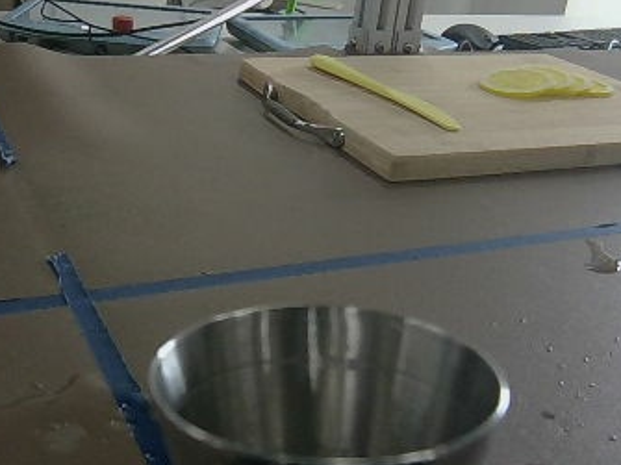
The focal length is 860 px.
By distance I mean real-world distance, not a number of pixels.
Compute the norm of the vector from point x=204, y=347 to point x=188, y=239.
0.239 m.
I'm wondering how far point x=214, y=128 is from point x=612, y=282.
0.275 m.
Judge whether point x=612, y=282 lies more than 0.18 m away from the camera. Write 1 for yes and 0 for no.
1
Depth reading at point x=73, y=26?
1.147 m.
